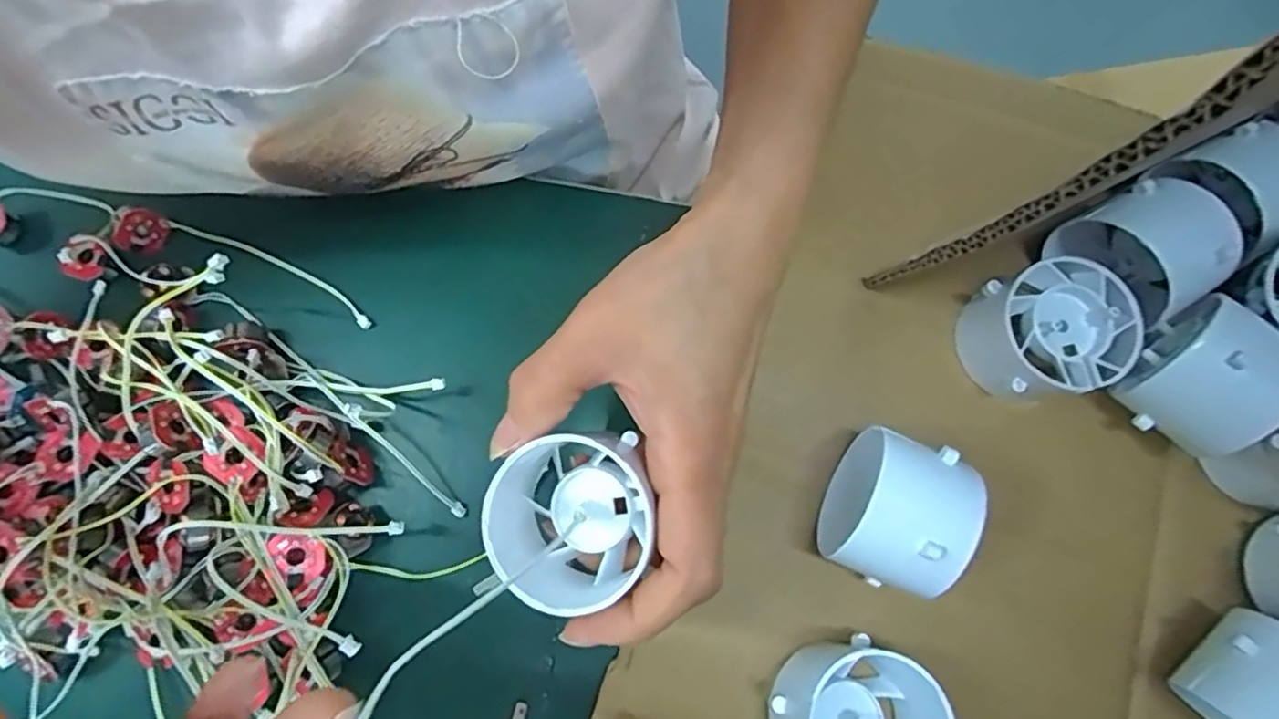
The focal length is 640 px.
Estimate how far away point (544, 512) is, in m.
0.176
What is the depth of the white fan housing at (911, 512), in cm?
22.5
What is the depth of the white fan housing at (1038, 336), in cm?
24.2
